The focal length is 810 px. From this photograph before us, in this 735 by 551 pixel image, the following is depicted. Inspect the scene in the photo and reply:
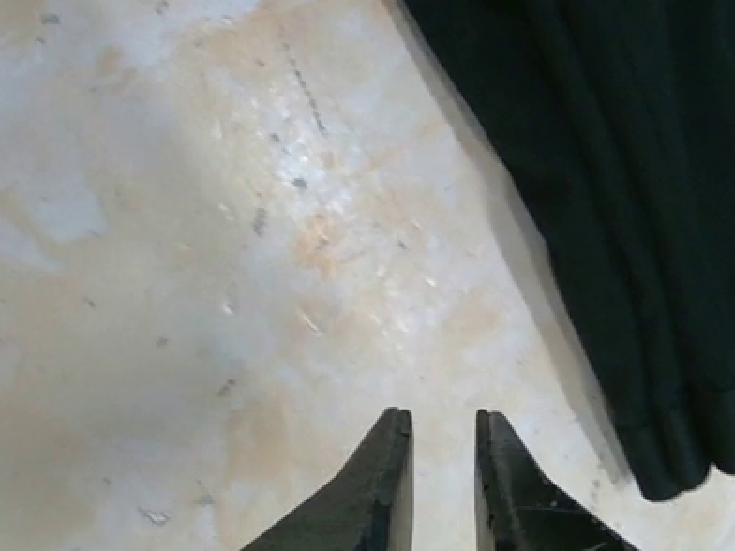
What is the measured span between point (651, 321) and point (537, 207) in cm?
4.5

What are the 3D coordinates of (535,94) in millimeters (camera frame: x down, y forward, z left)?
(-45, 203, -42)

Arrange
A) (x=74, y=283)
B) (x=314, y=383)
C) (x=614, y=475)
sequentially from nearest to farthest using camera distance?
(x=74, y=283)
(x=314, y=383)
(x=614, y=475)

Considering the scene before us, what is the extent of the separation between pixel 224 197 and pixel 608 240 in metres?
0.10

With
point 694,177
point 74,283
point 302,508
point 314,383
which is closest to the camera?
point 302,508

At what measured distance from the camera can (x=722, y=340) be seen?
21.7 cm

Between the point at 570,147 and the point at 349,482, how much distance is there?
12.9cm

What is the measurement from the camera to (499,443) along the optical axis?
11.9 cm

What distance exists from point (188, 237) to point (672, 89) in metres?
0.12

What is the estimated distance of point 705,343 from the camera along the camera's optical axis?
8.49 inches

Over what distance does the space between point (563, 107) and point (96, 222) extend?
112 mm

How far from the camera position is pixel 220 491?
0.19 metres

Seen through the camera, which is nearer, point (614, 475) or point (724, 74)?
point (724, 74)

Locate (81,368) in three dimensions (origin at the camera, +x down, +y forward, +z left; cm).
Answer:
(2.0, 17.7, 6.0)

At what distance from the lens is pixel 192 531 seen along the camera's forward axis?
19.0 cm

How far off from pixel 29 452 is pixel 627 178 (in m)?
0.15

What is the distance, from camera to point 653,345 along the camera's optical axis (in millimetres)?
218

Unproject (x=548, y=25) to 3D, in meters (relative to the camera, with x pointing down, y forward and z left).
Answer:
(-0.058, 0.188, -0.042)

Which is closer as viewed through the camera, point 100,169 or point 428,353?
point 100,169

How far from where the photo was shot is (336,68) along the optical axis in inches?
7.70

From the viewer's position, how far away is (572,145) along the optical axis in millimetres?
204

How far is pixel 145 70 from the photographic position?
17.8 cm
